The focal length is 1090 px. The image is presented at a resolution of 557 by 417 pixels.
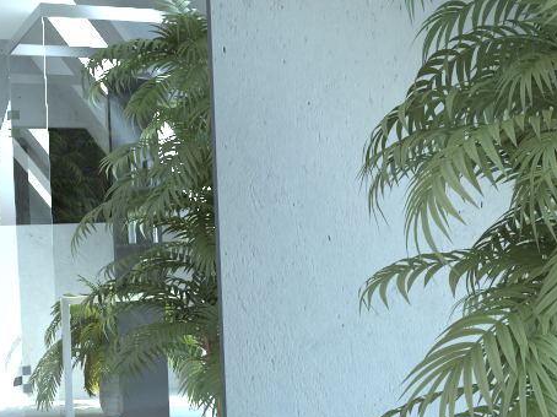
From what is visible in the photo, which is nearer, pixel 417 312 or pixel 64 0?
pixel 64 0

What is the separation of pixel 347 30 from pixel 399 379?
909 mm

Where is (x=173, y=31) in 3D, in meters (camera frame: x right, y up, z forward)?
(-0.25, 0.42, 2.64)

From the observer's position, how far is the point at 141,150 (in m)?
2.60

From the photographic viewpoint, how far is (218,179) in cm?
265

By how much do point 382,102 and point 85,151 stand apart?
77 cm

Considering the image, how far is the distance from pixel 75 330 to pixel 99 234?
0.23 m

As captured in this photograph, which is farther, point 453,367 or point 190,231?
point 190,231

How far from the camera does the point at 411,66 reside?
9.35ft

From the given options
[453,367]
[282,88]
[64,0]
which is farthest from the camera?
[282,88]

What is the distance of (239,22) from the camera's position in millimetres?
2680

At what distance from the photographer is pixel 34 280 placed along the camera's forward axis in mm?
2495

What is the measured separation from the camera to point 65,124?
2.53 m

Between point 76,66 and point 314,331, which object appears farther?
point 314,331

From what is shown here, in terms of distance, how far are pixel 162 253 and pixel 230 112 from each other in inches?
14.9

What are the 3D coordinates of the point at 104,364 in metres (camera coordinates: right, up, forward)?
(-0.40, -0.36, 2.55)

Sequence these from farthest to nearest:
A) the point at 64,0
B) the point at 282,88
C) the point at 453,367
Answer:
the point at 282,88 → the point at 64,0 → the point at 453,367

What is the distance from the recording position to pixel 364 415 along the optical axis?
276cm

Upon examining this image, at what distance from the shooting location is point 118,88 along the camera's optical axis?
2582mm

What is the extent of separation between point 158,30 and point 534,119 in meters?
1.26

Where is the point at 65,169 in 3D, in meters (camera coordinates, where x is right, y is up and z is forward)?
(-0.48, 0.09, 2.53)

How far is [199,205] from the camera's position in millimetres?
2641

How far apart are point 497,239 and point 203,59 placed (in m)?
0.97
